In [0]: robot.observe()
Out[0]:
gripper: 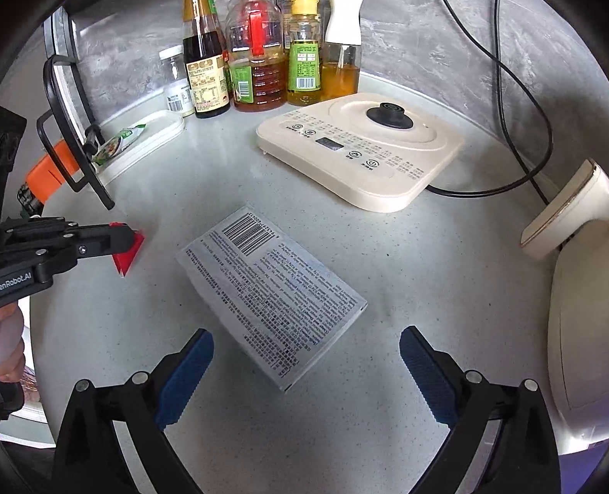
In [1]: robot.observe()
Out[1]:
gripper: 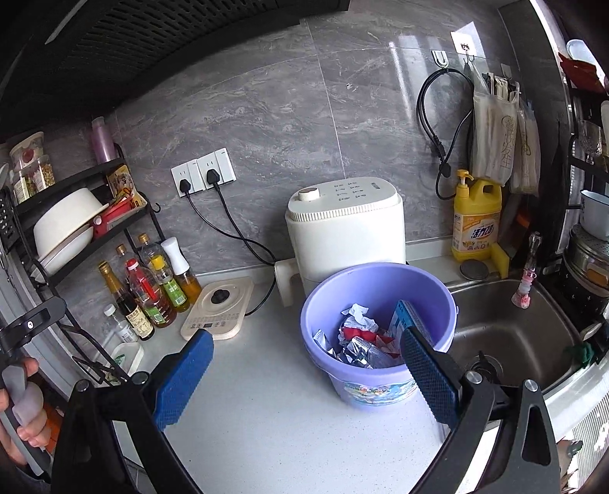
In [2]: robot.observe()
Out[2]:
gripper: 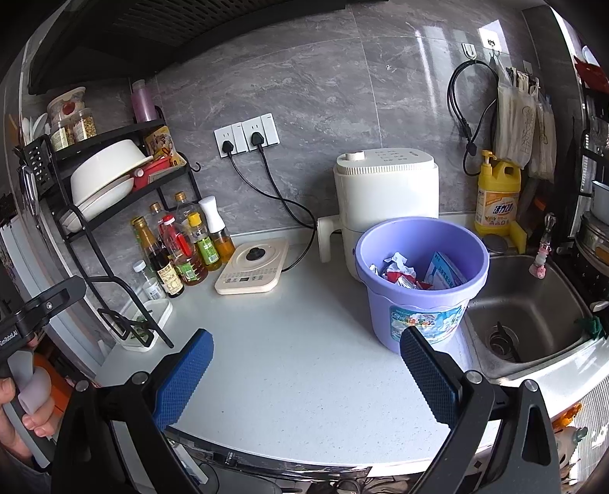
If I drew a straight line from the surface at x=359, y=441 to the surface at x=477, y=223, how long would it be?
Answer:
0.617 meters
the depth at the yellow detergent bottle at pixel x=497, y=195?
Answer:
0.463 meters
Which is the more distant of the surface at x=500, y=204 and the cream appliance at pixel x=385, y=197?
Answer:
the surface at x=500, y=204
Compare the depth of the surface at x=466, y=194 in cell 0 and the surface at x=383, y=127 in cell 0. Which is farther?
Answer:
the surface at x=383, y=127 in cell 0
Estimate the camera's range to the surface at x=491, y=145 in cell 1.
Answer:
0.382 meters
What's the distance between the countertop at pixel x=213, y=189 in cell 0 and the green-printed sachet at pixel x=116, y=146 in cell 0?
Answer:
0.203 meters
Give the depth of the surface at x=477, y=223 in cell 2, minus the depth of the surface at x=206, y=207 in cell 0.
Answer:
0.351 meters
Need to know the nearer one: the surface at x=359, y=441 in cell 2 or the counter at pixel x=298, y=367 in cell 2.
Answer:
the surface at x=359, y=441 in cell 2
